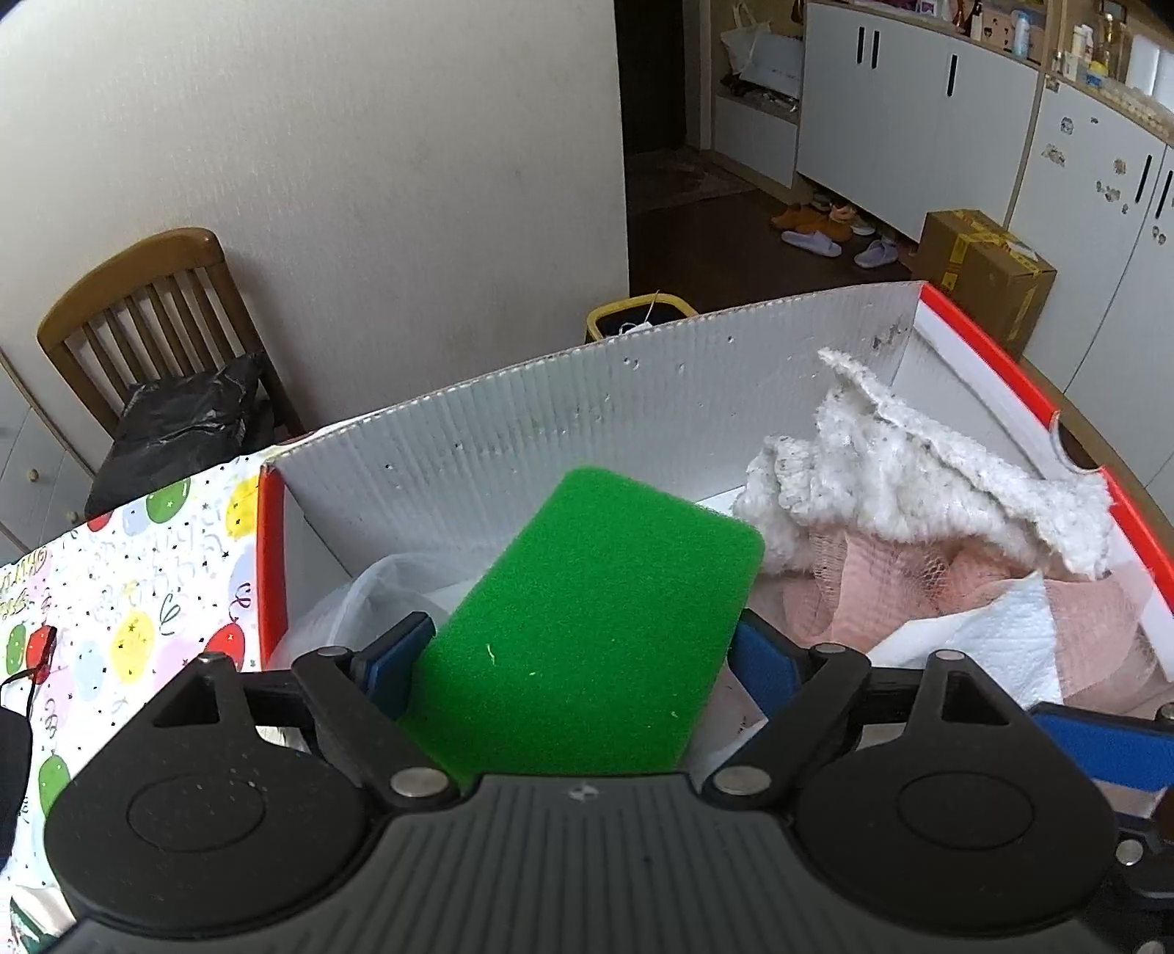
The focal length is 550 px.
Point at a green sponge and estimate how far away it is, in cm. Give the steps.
Position in the image: (595, 624)
Edges: (465, 597), (708, 694)
Span in pixels = sqrt((708 - 465)^2 + (694 - 597)^2) = 262 px
Actual span: about 6.6 cm
Distance from the camera = focal length * actual span / span in pixels = 550 * 6.6 / 262 = 13.9 cm
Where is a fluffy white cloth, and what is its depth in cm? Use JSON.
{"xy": [917, 478], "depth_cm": 15.2}
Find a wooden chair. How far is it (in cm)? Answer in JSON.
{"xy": [147, 323], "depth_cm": 73.7}
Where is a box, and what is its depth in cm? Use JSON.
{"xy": [587, 397], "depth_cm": 19.4}
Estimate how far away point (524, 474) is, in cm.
21.2
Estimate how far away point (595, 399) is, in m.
0.197
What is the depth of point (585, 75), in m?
0.772
